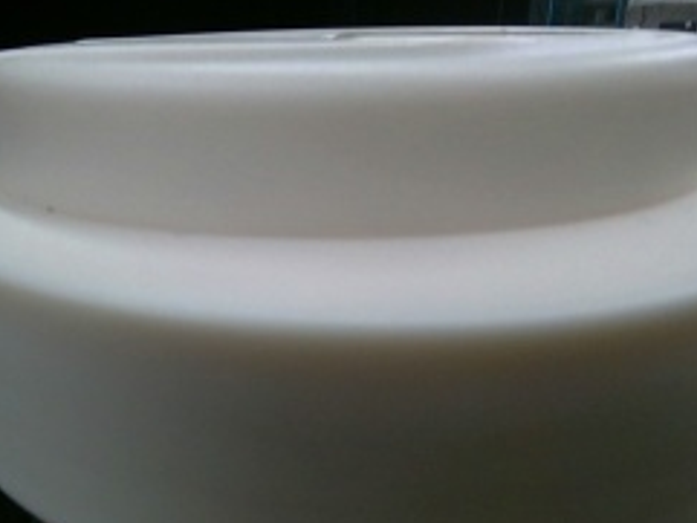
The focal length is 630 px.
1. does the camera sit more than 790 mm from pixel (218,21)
Yes.
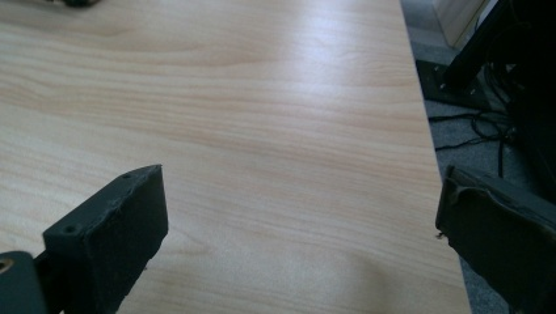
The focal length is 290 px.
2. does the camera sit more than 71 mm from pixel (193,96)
Yes.
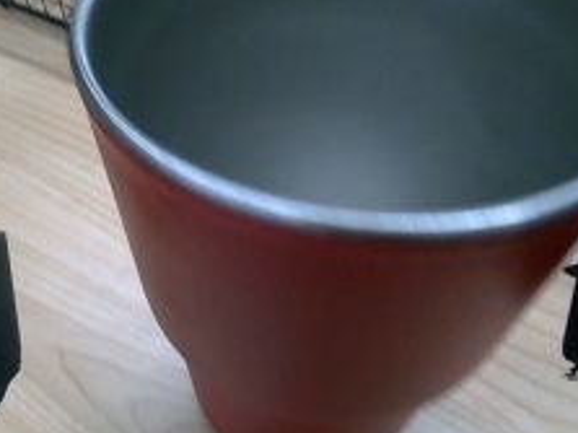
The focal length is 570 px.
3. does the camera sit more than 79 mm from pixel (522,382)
Yes.
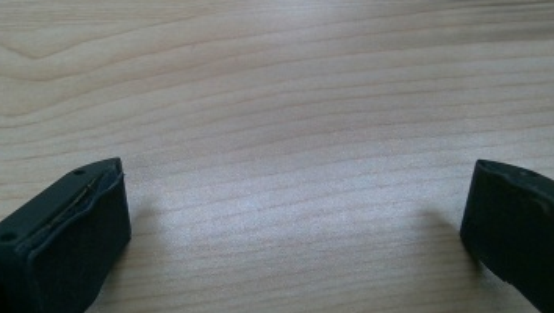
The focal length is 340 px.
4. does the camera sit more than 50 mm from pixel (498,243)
Yes.
